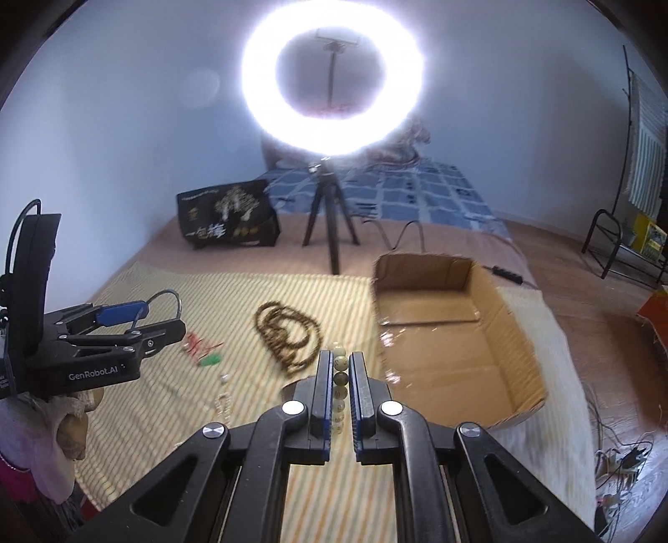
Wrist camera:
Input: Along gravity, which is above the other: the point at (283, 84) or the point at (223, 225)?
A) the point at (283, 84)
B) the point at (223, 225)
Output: A
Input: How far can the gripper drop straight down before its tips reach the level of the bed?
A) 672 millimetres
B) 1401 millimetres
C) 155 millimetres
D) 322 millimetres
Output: C
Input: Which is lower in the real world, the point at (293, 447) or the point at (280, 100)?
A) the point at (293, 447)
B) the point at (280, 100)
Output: A
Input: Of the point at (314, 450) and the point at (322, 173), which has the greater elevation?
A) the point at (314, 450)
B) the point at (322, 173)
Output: A
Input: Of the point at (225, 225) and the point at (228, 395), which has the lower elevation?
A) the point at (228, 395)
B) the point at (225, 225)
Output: A
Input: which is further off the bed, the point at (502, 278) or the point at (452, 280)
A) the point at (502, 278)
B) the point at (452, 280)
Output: B
